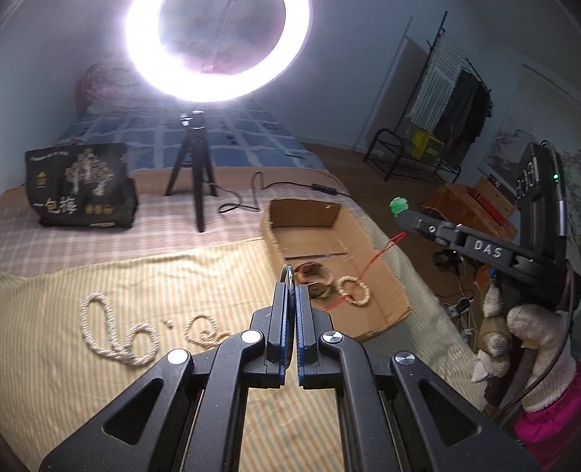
Between the spot at pixel x=325, y=309 and the cardboard box at pixel x=362, y=236, the nearer to the camera turns out to be the spot at pixel x=325, y=309.
Between the tripod at pixel x=196, y=180 and the clothes rack at pixel x=438, y=116, the nearer to the camera turns out to be the tripod.
Between the loose pearl at pixel x=171, y=323 and the spot at pixel x=374, y=257, the nearer to the camera turns out to be the loose pearl at pixel x=171, y=323.
Between the spot at pixel x=148, y=128 and the spot at pixel x=236, y=39, the nearer to the camera turns out to be the spot at pixel x=236, y=39.
Between the spot at pixel x=180, y=327 and the spot at pixel x=219, y=143, the nearer to the camera turns out to be the spot at pixel x=180, y=327.
From the viewpoint of this photo, the spot at pixel x=246, y=151 is 71.7 cm away.
